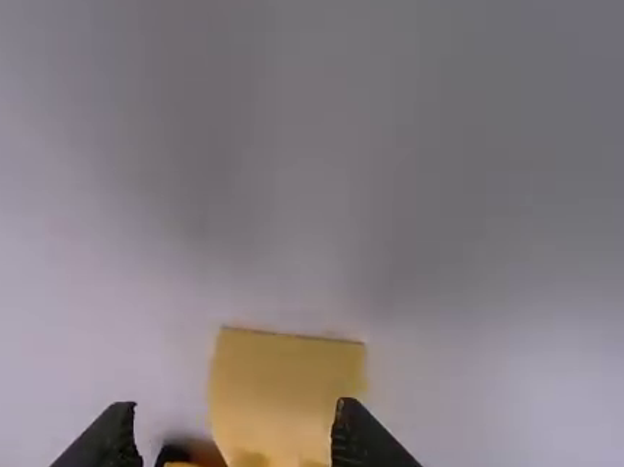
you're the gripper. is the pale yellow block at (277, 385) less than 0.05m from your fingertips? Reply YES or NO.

YES

